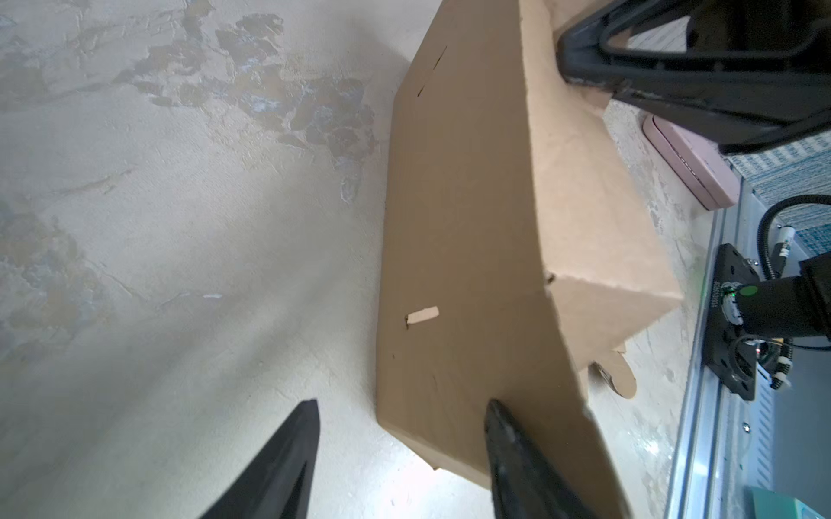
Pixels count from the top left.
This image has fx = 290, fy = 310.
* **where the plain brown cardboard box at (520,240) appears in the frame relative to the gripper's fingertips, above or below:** above
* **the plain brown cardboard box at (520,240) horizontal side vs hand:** right
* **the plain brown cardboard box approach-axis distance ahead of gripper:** 1.8 cm
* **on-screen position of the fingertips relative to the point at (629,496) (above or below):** above
